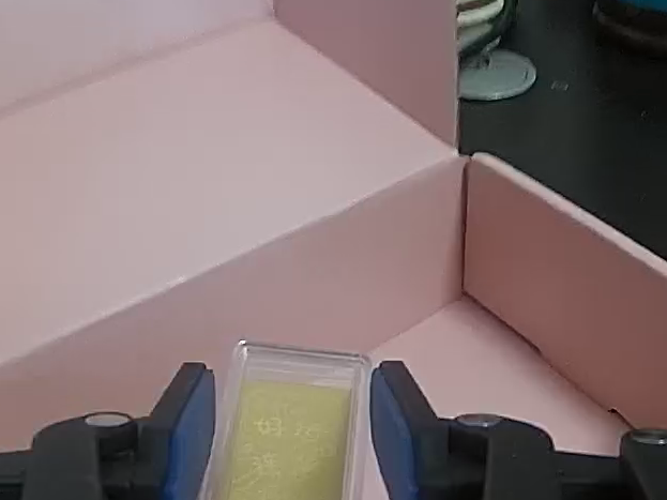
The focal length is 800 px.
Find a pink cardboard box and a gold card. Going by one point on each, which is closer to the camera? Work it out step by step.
Pink cardboard box: at (143, 146), depth ≈ 25.6 cm
Gold card: at (292, 430), depth ≈ 14.0 cm
Comparison: 14.0 < 25.6
Closer: gold card
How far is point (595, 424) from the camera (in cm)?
22.3
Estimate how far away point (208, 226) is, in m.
0.226
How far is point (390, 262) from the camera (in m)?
0.247
